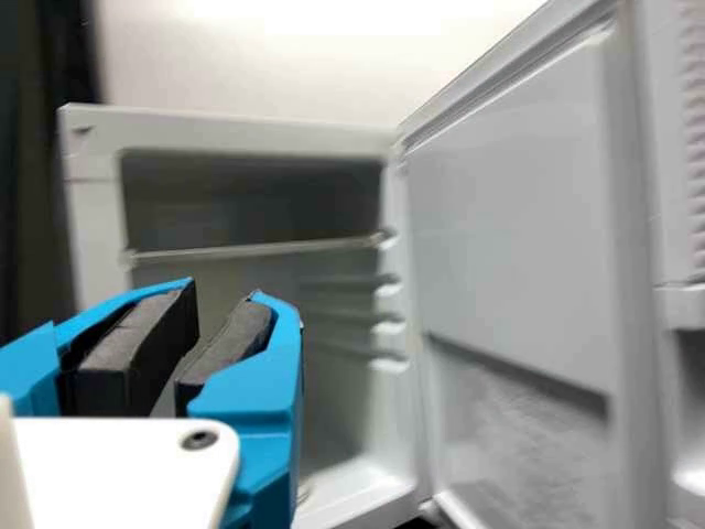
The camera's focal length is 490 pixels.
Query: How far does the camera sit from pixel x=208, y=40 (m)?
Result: Pixel x=208, y=40 sits about 0.538 m away.
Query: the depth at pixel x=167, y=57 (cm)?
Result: 53.3 cm.
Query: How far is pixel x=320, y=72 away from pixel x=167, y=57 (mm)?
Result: It's about 163 mm.
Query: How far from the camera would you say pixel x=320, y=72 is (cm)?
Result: It's about 55.2 cm away.
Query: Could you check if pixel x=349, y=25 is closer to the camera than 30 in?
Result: yep
